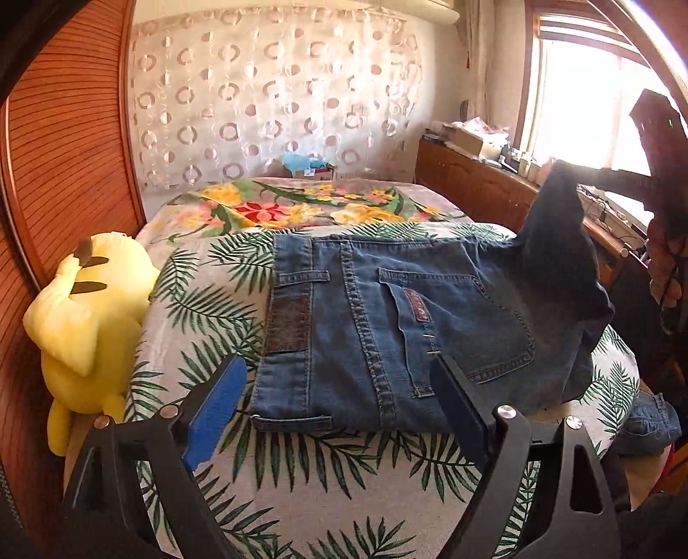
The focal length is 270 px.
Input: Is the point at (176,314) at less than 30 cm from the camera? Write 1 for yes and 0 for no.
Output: 1
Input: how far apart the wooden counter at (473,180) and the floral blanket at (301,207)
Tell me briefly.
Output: It's about 118.9 cm.
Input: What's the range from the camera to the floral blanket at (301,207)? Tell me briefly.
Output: It's about 106.4 cm away.
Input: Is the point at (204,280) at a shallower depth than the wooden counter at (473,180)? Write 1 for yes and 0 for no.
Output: 1
